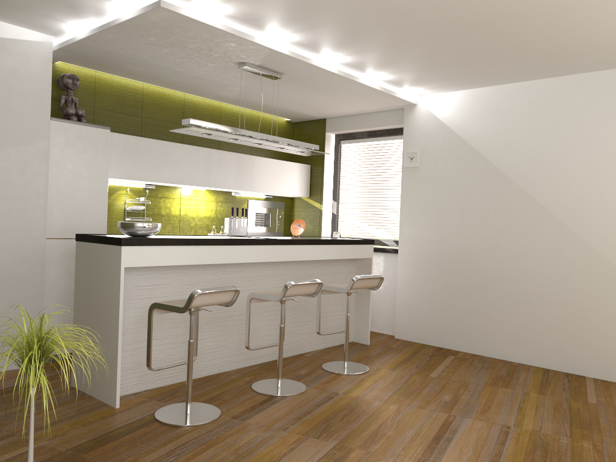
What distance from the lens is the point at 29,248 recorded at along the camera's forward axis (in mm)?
4375

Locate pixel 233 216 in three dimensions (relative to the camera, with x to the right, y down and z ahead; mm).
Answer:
(-922, -183, 6618)

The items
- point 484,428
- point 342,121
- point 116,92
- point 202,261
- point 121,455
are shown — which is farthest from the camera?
point 342,121

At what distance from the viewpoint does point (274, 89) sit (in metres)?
5.58

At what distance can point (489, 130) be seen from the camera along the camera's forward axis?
214 inches

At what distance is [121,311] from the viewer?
3544 mm

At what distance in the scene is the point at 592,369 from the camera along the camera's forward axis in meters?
4.78

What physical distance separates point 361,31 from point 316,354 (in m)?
2.99

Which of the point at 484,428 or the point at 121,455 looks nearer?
the point at 121,455

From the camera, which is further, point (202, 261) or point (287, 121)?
point (287, 121)

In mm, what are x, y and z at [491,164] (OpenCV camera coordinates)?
(1867, -675, 5421)

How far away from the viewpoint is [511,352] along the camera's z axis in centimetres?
526

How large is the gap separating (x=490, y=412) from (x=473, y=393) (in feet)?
1.41

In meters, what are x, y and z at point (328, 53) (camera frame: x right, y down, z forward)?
(0.17, -1.53, 4.60)

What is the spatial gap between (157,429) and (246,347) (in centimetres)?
101

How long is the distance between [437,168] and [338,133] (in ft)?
5.57

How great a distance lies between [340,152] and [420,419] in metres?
4.23

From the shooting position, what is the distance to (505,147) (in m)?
5.33

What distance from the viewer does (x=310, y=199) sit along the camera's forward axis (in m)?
7.18

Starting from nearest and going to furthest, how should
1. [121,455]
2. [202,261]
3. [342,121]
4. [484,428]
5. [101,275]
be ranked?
[121,455] < [484,428] < [101,275] < [202,261] < [342,121]

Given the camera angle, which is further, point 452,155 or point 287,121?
point 287,121

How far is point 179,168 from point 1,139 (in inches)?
69.5

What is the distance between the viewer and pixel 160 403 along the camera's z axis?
145 inches
